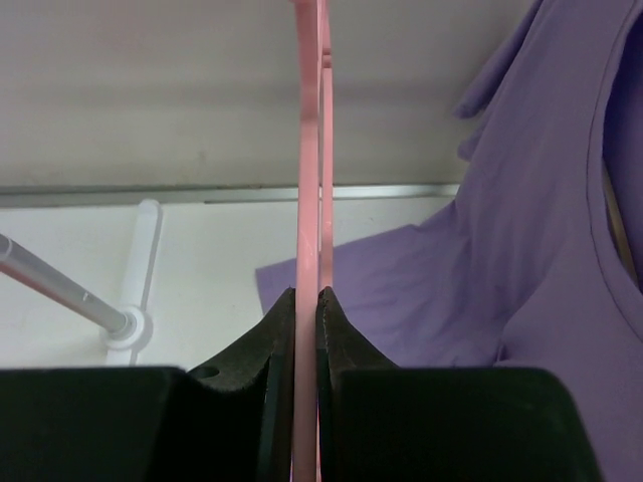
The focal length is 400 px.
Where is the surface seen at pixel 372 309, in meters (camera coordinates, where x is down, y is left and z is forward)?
(0.086, -0.064, 0.519)

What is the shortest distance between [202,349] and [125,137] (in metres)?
0.301

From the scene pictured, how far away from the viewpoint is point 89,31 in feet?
1.311

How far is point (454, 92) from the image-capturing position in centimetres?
48.8

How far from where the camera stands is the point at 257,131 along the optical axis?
533mm

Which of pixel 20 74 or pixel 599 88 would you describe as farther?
pixel 20 74

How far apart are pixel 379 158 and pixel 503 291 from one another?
25.9cm

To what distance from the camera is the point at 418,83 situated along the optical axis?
0.476 metres

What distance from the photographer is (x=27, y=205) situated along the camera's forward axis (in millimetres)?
592

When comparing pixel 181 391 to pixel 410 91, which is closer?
pixel 181 391

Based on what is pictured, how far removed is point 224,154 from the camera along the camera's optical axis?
22.36 inches

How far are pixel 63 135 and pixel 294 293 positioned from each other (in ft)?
1.756

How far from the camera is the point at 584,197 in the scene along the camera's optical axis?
27.5 cm

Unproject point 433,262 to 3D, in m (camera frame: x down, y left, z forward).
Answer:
(0.026, -0.152, 0.549)

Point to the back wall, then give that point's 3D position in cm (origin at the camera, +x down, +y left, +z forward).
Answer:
(151, 90), at (-18.1, 20.4, 46.6)

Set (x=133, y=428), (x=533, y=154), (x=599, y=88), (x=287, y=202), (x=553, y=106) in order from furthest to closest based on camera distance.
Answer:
1. (x=287, y=202)
2. (x=533, y=154)
3. (x=553, y=106)
4. (x=599, y=88)
5. (x=133, y=428)

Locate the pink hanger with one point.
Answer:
(309, 151)

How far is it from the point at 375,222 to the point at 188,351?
31.5 centimetres

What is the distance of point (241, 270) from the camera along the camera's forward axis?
0.555 m
